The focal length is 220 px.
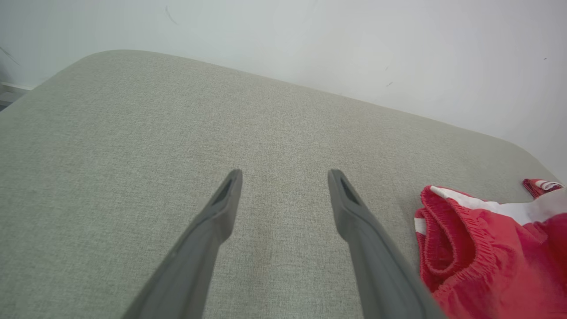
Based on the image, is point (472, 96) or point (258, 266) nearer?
point (258, 266)

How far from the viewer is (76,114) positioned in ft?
0.775

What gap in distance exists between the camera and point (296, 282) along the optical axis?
171mm

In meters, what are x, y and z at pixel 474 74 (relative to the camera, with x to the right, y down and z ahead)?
(0.520, -0.212, 0.559)

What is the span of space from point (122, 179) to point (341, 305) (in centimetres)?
21.7

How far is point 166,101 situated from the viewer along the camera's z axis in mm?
277

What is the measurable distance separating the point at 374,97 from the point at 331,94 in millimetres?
251

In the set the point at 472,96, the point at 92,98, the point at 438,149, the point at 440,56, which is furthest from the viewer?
the point at 472,96

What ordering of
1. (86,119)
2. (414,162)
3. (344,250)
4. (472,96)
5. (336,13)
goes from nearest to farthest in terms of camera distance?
(344,250)
(86,119)
(414,162)
(336,13)
(472,96)

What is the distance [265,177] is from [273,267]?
0.086 meters

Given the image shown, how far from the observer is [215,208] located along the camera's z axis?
0.086 m

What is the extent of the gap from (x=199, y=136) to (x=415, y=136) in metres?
0.349

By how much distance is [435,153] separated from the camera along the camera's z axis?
1.129ft

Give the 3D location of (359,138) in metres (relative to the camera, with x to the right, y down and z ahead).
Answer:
(0.114, -0.021, 0.316)

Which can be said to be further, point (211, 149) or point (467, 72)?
point (467, 72)

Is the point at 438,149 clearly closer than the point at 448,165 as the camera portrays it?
No

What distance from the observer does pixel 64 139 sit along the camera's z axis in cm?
21.0

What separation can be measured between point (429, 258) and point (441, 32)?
0.541 m

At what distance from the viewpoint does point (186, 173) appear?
0.691 feet

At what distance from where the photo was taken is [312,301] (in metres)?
0.166

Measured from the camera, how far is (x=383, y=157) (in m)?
0.297

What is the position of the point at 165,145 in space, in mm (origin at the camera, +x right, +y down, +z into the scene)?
(-124, -7, 228)

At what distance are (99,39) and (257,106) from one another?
1.643ft
